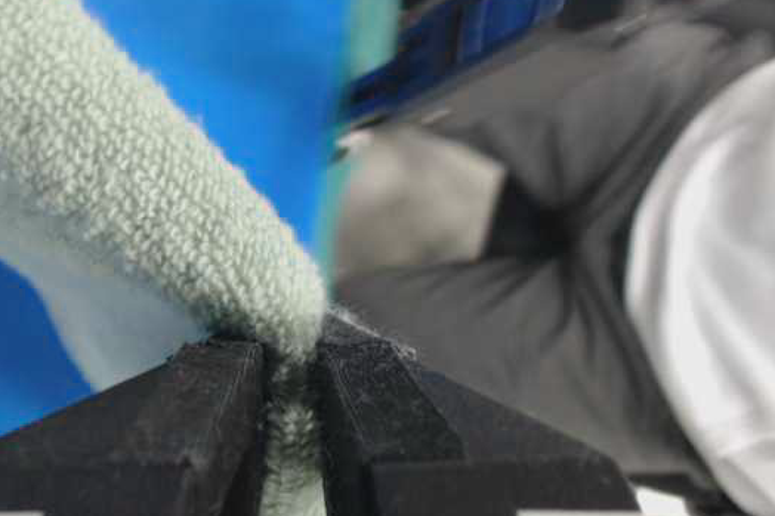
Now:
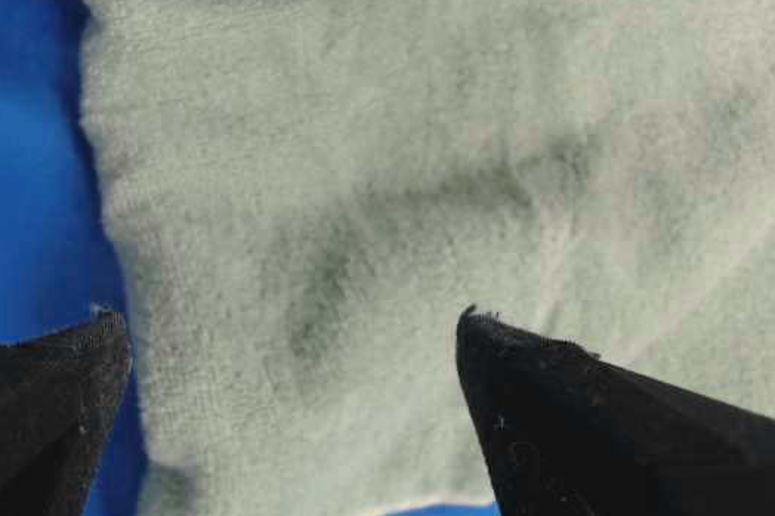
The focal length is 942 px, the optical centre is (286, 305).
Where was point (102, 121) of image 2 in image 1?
out of view
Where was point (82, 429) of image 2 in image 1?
on the gripper
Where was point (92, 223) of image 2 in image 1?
out of view
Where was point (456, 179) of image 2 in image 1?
out of view
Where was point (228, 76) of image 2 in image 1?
out of view
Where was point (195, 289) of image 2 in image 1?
out of view
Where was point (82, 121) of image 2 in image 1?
out of view
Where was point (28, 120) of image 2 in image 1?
out of view
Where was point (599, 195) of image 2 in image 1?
out of view
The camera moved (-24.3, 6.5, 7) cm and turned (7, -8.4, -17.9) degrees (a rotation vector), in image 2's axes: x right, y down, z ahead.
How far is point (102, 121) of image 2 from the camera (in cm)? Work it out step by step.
In image 1: out of view, so can't triangulate
Depth by eye ≈ 26.5 cm
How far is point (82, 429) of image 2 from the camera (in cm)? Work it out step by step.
In image 1: it moves with the camera, so can't triangulate
Depth by eye ≈ 14.4 cm
